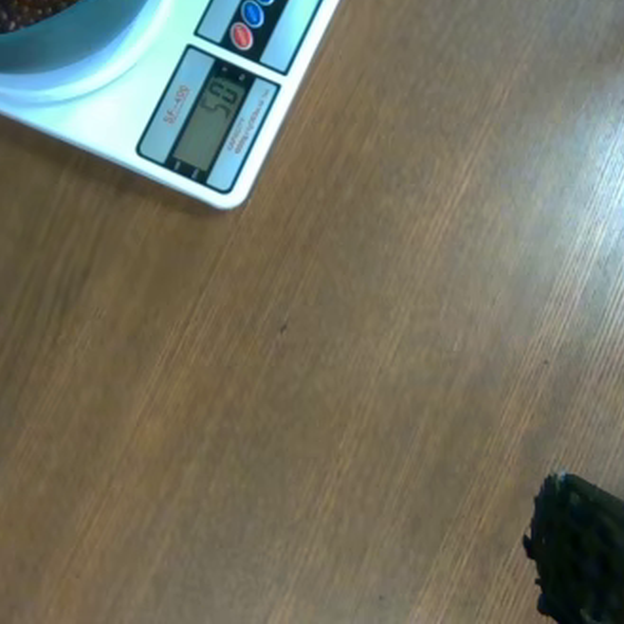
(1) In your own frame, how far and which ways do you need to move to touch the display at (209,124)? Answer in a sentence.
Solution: In gripper coordinates, the offset from the fingertips to the display at (209,124) is 1.0 inches to the left, 0.1 inches up and 10.3 inches forward.
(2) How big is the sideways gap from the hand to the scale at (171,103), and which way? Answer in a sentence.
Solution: Centering the tool tip on the scale at (171,103) calls for a sideways translation of 1.8 inches to the left.
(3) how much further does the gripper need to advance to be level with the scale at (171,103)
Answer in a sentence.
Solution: Projected onto the approach axis, the distance from the fingertips to the scale at (171,103) comes to 10.6 inches.
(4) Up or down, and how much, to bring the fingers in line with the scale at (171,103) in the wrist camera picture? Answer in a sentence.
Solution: In the gripper's frame, the scale at (171,103) sits relative to its pointing line, up or down, at 0.5 inches up.
